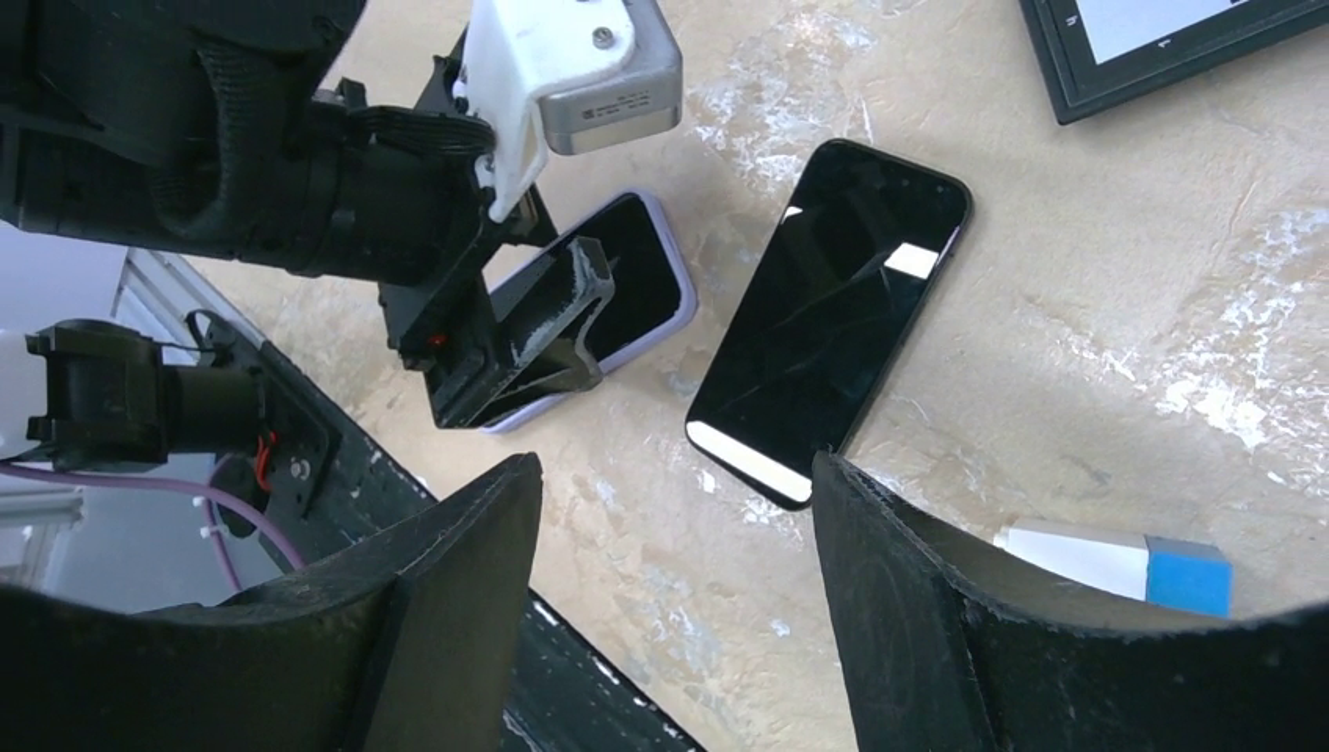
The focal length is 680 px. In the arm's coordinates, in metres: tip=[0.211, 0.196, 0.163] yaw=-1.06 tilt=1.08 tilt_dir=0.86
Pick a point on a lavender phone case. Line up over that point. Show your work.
Lavender phone case: at (643, 343)
Spot straight below the gripper: (872, 502)
Error right in the picture ≈ -0.101 m
Error up in the picture ≈ 0.074 m
Picture right, in the arm's axes = (cos(yaw), sin(yaw)) = (cos(-1.06), sin(-1.06)) = (0.489, -0.872)
Picture up, in the arm's axes = (-sin(yaw), cos(yaw)) = (0.872, 0.489)
Move = error right * picture right + error up * picture up = -0.101 * (0.489, -0.872) + 0.074 * (0.872, 0.489) = (0.015, 0.124) m
New position = tip + move = (0.211, 0.196) + (0.015, 0.124) = (0.226, 0.320) m
Length of the move = sqrt(0.015^2 + 0.124^2) = 0.125 m
Lined up before the move (within 0.02 m)? 0.125 >= 0.02, so no
